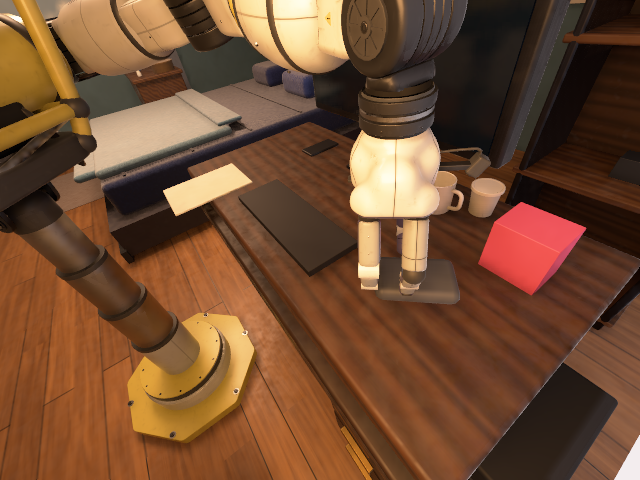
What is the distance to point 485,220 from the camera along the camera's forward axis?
0.756 metres

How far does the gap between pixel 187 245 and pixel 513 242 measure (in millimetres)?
2029

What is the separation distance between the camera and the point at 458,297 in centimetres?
44.8

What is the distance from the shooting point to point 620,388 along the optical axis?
1.070 meters

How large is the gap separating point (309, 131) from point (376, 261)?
1166 millimetres

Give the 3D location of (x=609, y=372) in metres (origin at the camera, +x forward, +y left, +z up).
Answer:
(1.114, -1.173, -0.537)

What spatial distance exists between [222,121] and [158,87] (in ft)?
5.081

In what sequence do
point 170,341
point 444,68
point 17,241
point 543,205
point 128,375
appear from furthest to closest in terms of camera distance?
point 17,241 > point 543,205 > point 128,375 > point 170,341 > point 444,68

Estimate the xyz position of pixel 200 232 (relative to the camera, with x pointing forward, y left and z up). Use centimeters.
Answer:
(214.1, 93.1, 5.8)

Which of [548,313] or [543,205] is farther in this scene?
[543,205]

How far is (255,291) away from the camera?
1.646 metres

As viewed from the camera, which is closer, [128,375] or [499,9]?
[499,9]

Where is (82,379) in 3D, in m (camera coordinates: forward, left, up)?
(1.374, 1.188, -0.698)

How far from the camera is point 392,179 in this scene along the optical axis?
0.976 feet

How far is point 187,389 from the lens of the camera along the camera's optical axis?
3.660 feet

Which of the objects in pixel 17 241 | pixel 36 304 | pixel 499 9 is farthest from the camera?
pixel 17 241

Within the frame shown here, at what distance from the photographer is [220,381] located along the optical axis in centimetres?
122.6

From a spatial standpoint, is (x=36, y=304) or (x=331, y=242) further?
(x=36, y=304)

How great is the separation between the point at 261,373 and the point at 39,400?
1.088 meters

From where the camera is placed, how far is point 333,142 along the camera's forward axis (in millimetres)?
1218

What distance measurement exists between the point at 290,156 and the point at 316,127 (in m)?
0.316

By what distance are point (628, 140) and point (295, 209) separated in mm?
1386

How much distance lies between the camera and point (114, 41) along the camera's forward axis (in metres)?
0.600
